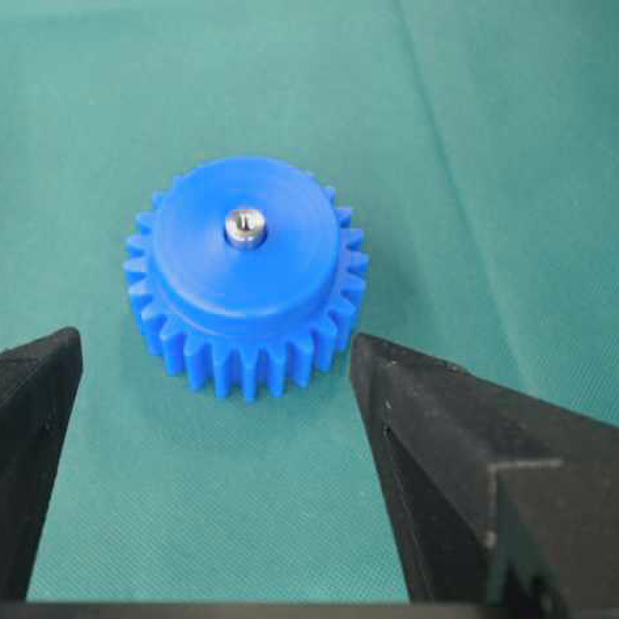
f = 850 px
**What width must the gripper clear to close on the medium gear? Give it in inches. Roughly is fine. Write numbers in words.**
Three inches.

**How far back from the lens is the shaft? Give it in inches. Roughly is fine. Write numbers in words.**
Ten inches.

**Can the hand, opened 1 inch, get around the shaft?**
Yes.

